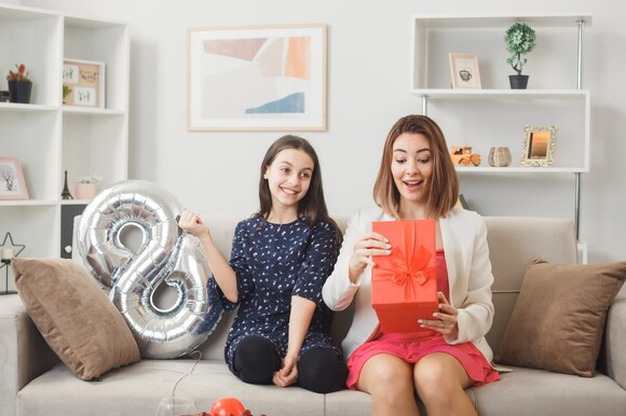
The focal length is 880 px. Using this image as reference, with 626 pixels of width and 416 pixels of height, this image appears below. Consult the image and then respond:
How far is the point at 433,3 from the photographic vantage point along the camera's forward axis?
169 inches

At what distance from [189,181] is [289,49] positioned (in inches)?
34.2

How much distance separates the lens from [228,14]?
4.53 m

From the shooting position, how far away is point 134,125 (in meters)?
4.68

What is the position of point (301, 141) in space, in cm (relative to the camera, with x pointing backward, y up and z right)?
(-272, 21, -4)

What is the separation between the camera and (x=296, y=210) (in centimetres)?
274

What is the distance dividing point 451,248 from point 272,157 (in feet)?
2.08

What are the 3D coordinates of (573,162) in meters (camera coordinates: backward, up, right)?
(-4.18, 0.22, 1.24)

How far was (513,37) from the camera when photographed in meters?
4.00

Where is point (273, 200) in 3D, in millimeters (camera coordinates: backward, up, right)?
(-2766, 22, -124)

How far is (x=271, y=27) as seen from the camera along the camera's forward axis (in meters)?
4.46

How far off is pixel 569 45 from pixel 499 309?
190cm

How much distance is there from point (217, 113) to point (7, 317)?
7.76 ft

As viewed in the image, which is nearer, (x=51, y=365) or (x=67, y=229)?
(x=51, y=365)

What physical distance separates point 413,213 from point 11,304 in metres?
1.18

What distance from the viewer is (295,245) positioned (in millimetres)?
2656

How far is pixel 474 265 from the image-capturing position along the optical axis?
2.51m

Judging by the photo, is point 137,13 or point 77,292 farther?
point 137,13

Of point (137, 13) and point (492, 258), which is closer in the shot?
point (492, 258)

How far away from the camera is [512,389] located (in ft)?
7.55

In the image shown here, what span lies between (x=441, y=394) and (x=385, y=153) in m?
0.75
